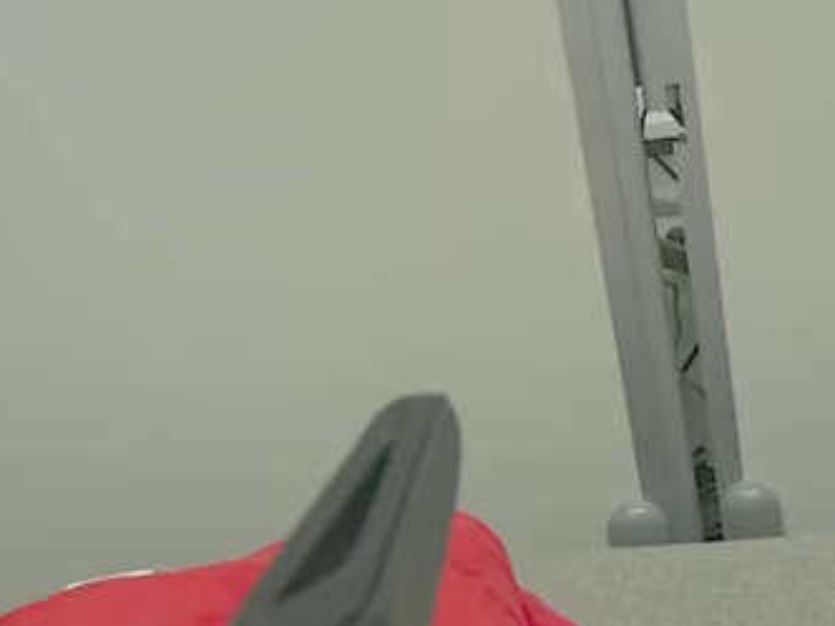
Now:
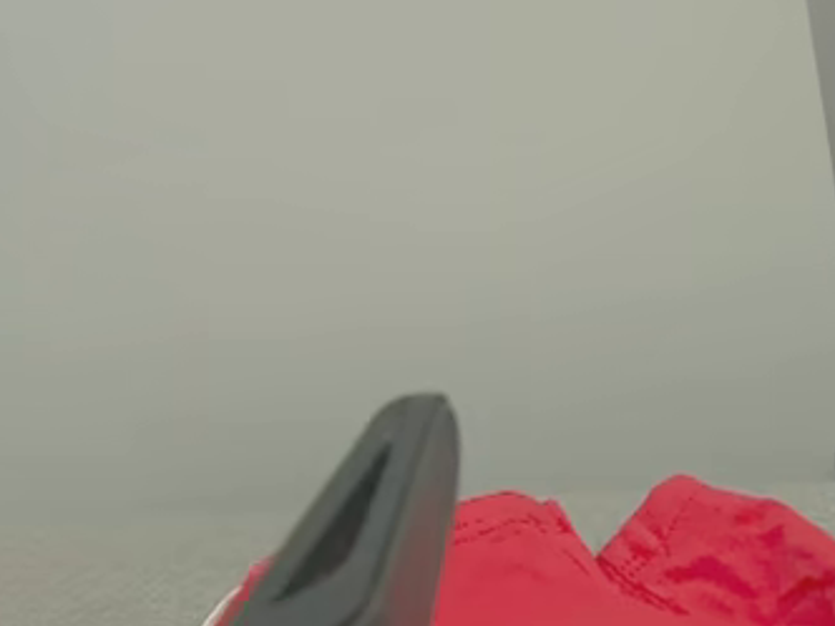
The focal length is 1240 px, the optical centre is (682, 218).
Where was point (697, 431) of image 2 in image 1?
[472, 502]
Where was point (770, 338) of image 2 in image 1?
[542, 410]
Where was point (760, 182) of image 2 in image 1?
[532, 261]
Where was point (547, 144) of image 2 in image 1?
[324, 222]
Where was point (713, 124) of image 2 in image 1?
[487, 205]
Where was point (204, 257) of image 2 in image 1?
out of view
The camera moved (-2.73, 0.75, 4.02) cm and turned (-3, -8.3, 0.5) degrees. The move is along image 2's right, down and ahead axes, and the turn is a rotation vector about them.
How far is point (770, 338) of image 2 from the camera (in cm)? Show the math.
Same point in image 1: (542, 410)
Lens distortion: small
Without the rotation = (542, 410) rotated by (3, 8.3, -0.5) degrees = (724, 343)
Parallax in x = 724 - 770 = -46 px
Pixels from centre = 724 - 682 = 42 px
Depth = (focal length * move right - pixels from centre * move ahead) / parallax = (1240 * (-2.73) - 42 * 4.02) / (-46) = (-3385.2 - 168.84) / (-46) = -3554.04 / (-46) = 77.3 cm
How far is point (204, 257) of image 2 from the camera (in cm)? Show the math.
Same point in image 1: out of view, so can't triangulate
Depth by eye ≈ 81.7 cm
